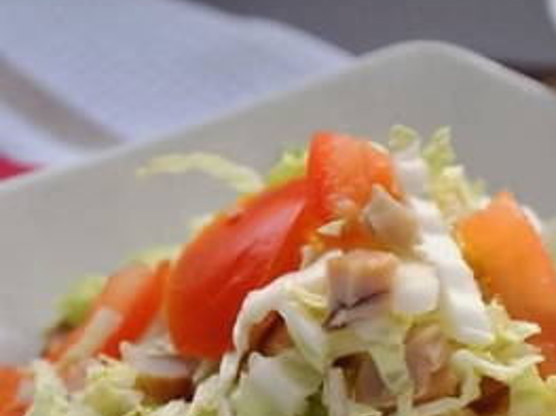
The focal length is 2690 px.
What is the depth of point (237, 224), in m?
0.476
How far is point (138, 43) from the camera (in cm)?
67.8
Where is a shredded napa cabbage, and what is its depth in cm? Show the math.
Pixel: (208, 167)
Opposite edges: (149, 161), (263, 180)
Size in pixels = √((263 − 149)² + (180 − 161)²) = 116 px
True size ≈ 2.2 cm
Distance = focal length × true size / size in pixels = 2690 × 2.2 / 116 = 51.0 cm
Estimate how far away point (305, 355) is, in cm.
44.1
